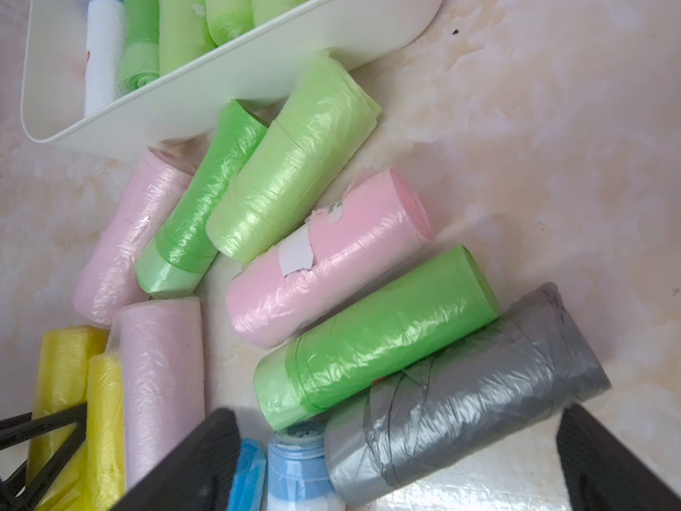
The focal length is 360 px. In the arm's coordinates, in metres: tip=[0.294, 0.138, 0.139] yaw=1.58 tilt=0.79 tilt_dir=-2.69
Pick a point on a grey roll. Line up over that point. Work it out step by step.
Grey roll: pixel (468, 390)
Spot straight below the gripper: (465, 377)
Error right in the picture: about 0.002 m
Error up in the picture: about -0.006 m
Picture right, in the arm's axes = (cos(yaw), sin(yaw)) = (cos(1.58), sin(1.58)) = (-0.009, 1.000)
Picture up, in the arm's axes = (-sin(yaw), cos(yaw)) = (-1.000, -0.009)
Move = error right * picture right + error up * picture up = 0.002 * (-0.009, 1.000) + (-0.006) * (-1.000, -0.009) = (0.006, 0.002) m
New position = tip + move = (0.294, 0.138) + (0.006, 0.002) = (0.300, 0.140) m
Distance to move = sqrt(0.006^2 + 0.002^2) = 0.006 m
Lined up before the move (within 0.02 m)? 0.006 < 0.02, so yes
